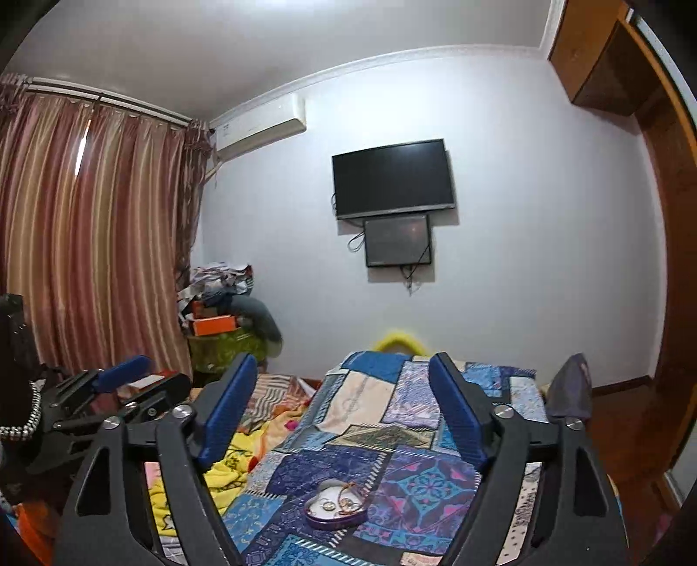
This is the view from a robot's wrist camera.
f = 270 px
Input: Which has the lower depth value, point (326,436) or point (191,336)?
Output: Point (326,436).
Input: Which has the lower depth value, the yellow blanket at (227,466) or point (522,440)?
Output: Point (522,440).
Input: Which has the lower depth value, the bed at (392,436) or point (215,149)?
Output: The bed at (392,436).
